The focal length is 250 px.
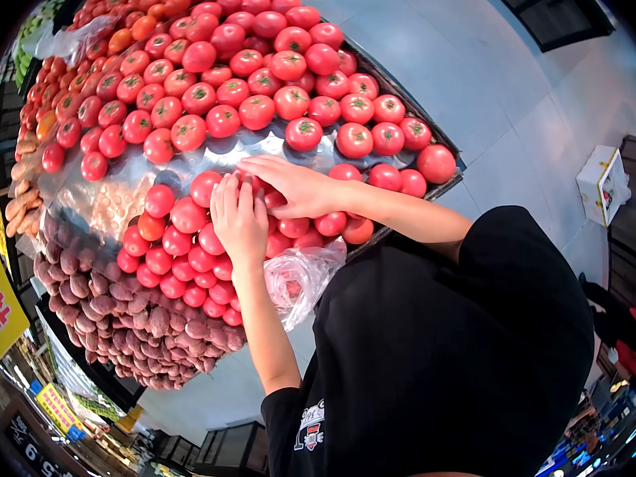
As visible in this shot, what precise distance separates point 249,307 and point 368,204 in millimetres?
268

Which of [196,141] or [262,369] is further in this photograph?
[262,369]

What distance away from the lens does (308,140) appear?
0.421m

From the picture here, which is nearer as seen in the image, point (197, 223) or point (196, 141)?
point (196, 141)

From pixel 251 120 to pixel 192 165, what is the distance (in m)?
0.142

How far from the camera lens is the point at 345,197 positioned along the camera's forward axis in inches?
14.50

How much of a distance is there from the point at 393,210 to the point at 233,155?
308 mm

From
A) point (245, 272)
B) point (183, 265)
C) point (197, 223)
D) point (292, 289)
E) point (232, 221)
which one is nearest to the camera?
point (232, 221)

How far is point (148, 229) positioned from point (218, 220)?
0.633ft

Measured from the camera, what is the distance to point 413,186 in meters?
0.502

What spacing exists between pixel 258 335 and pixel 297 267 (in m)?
0.149

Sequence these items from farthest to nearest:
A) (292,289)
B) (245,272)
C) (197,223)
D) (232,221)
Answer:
(292,289)
(197,223)
(245,272)
(232,221)

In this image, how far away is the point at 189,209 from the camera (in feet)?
1.354

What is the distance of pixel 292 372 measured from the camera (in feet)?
1.411

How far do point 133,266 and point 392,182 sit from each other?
24.30 inches

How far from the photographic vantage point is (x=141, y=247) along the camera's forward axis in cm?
43.7

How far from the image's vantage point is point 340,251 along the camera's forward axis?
0.558 m

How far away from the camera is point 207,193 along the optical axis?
40.0 centimetres

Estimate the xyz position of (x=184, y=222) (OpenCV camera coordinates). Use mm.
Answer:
(-254, -32, 418)

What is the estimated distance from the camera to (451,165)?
0.465 metres

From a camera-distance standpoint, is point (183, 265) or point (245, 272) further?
point (183, 265)

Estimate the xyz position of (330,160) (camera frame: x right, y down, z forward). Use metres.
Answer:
(0.024, -0.156, 0.475)

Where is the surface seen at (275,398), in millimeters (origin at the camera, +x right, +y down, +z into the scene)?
(-77, 279, 356)
